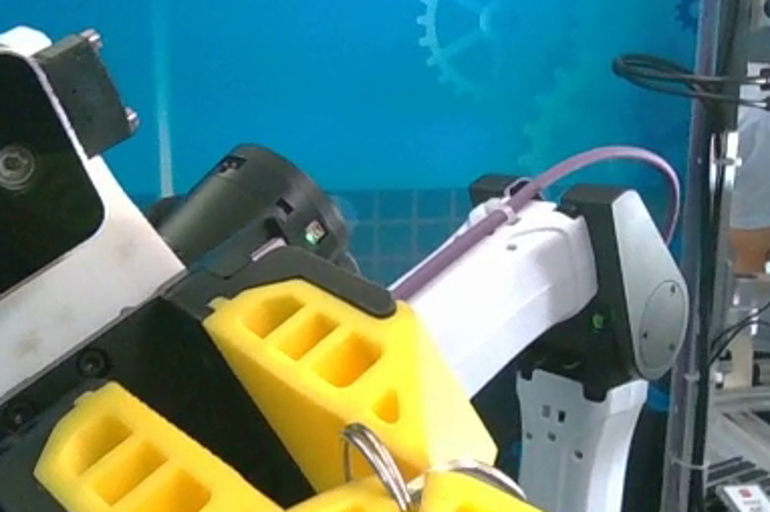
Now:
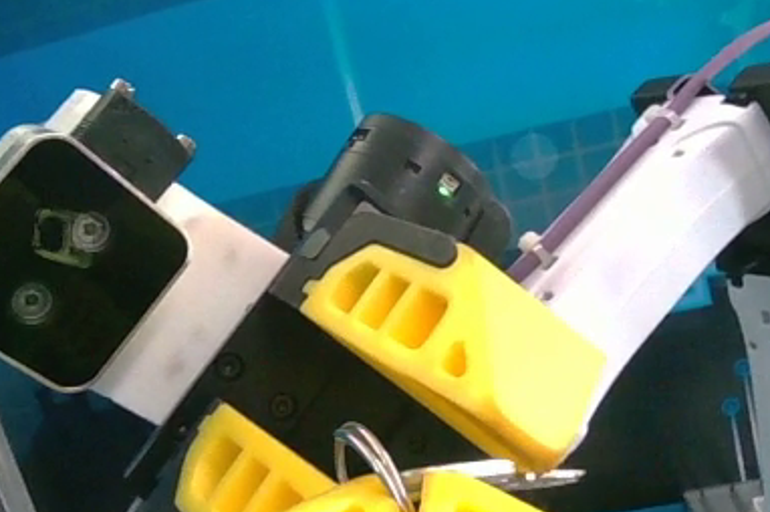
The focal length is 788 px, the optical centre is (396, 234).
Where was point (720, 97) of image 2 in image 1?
[552, 205]
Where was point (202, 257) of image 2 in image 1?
moved
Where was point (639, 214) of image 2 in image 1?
[467, 303]
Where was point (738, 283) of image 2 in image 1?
[528, 376]
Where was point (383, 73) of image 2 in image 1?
[201, 103]
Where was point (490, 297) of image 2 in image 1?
moved
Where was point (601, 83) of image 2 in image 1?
[410, 162]
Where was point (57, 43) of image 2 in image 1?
out of view
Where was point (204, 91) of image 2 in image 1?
out of view
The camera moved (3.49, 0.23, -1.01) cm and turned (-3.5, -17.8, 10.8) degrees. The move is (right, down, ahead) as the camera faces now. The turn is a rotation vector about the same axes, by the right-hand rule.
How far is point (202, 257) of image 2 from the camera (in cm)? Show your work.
Match in image 1: it moved, so can't triangulate
Estimated depth ≈ 18.8 cm
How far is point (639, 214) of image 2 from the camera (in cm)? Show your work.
Match in image 1: (467, 303)
Lens distortion: small
Corrected for the turn = (467, 303) rotated by (3.5, 17.8, -10.8) degrees = (736, 218)
Shift in x = 736 - 639 = 97 px
Pixels from centre = 736 - 396 = 340 px
Depth = (focal length × move right - pixels from centre × move ahead) / shift = (788 × 3.49 - 340 × (-1.01)) / 97 = (2750.12 - (-343.4)) / 97 = 3093.52 / 97 = 31.9 cm
